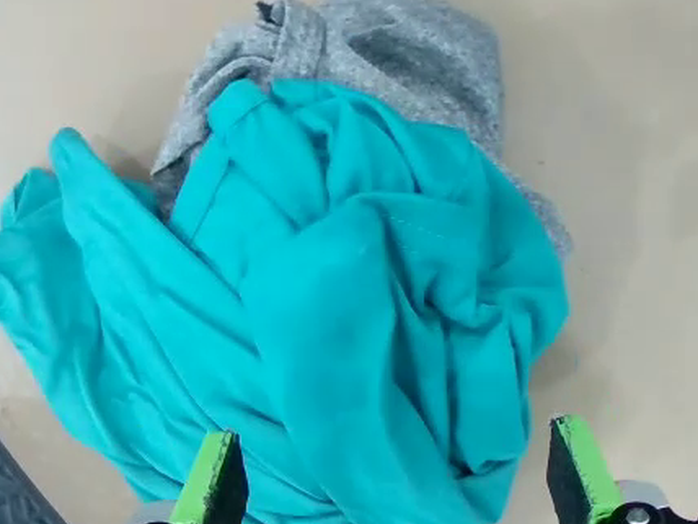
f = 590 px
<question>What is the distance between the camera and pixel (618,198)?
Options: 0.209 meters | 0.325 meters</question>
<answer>0.209 meters</answer>
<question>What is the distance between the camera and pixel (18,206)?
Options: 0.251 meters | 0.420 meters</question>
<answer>0.251 meters</answer>
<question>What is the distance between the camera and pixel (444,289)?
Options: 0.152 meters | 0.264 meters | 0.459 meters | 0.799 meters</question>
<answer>0.152 meters</answer>
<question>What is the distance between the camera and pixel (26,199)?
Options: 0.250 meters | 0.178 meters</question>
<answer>0.250 meters</answer>
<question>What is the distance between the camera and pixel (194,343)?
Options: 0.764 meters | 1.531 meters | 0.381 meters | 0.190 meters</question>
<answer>0.190 meters</answer>
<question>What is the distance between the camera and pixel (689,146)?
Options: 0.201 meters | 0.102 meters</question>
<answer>0.201 meters</answer>
